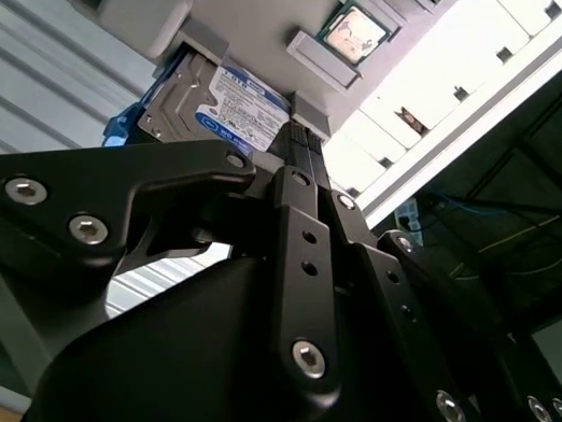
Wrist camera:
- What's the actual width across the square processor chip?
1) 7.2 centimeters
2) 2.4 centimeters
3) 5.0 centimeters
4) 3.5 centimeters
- 4
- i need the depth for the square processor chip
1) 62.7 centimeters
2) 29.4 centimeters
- 2
